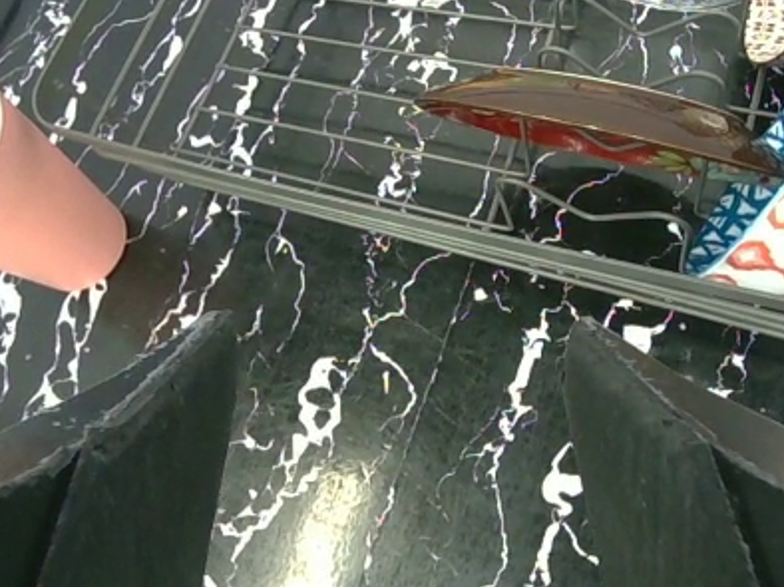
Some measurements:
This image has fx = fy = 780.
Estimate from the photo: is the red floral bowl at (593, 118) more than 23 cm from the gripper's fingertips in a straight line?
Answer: No
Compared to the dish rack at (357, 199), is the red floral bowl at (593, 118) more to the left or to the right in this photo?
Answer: Right
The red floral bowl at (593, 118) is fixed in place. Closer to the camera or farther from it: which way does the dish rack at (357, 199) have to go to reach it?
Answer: Closer
